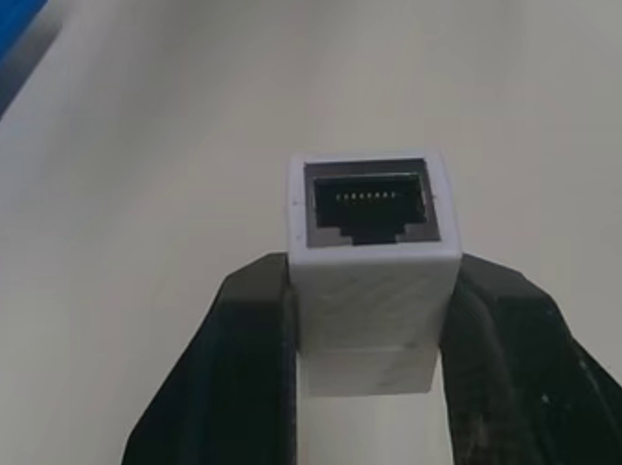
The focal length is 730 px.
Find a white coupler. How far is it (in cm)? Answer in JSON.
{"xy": [367, 260], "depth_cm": 8.6}
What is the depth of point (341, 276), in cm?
8.7
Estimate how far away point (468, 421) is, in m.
0.082
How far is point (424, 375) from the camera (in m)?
0.102
